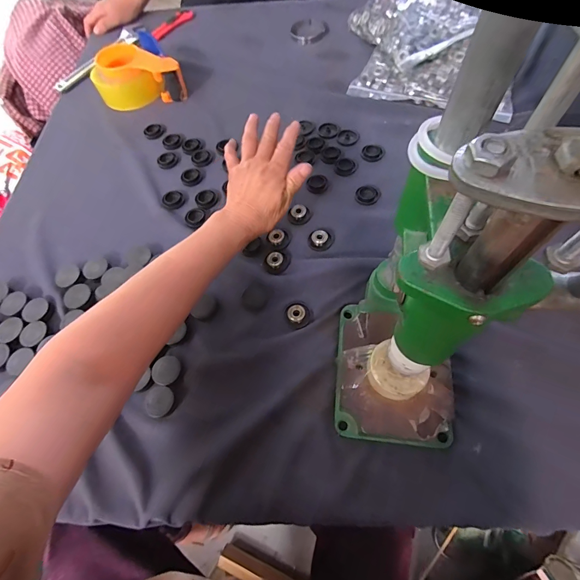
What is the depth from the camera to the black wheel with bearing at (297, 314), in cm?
40.7
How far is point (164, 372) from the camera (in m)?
0.39
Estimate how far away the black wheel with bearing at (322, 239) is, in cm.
45.6
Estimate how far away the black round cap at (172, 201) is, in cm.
51.0
